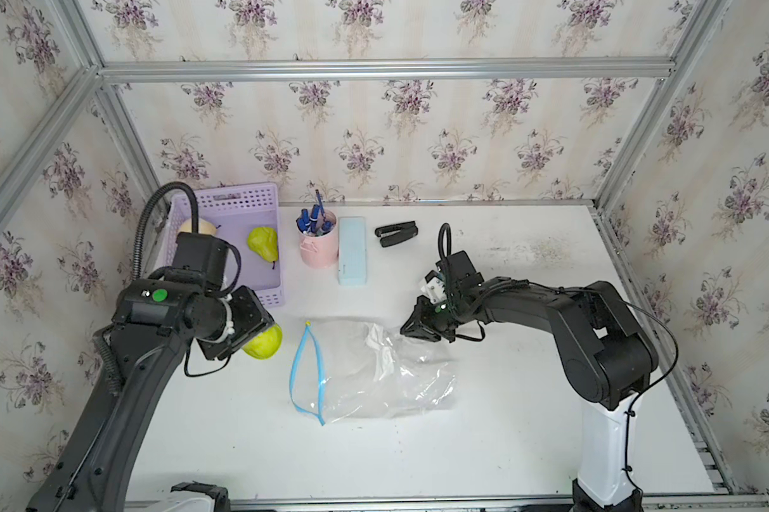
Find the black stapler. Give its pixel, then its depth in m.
(397, 232), 1.139 m
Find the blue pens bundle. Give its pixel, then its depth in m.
(316, 222), 1.076 m
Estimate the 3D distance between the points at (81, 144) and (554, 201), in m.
1.14
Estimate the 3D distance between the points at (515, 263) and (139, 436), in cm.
88.8
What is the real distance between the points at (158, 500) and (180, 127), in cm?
80.7
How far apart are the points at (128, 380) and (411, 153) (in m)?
0.87
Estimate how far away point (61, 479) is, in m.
0.39
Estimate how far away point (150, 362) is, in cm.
45.4
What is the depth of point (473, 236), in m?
1.16
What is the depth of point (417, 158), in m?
1.17
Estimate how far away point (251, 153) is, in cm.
114.9
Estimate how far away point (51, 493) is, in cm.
38.5
